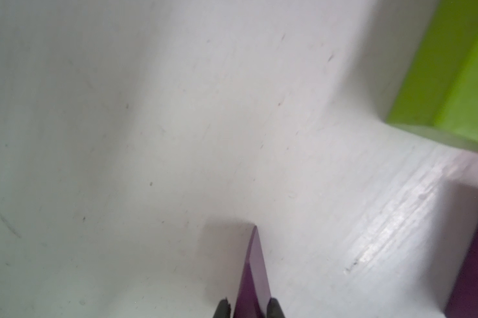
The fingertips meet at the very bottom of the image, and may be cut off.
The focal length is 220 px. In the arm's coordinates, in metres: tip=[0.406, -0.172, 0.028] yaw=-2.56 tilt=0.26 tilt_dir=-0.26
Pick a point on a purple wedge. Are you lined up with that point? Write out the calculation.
Purple wedge: pixel (254, 291)
Spot straight below the gripper: (250, 309)
Error right in the image: about 0.003 m
Error up in the image: about 0.015 m
Image right, in the arm's axes = (cos(yaw), sin(yaw)) = (cos(-2.56), sin(-2.56)) = (-0.836, -0.549)
Image up, in the arm's axes = (-sin(yaw), cos(yaw)) = (0.549, -0.836)
Move = error right * image right + error up * image up = 0.003 * (-0.836, -0.549) + 0.015 * (0.549, -0.836) = (0.006, -0.014) m
Goal = tip + move = (0.406, -0.172) + (0.006, -0.014) = (0.412, -0.186) m
Distance to move = sqrt(0.006^2 + (-0.014)^2) = 0.015 m
Lined up (within 0.02 m)? 0.015 < 0.02, so yes
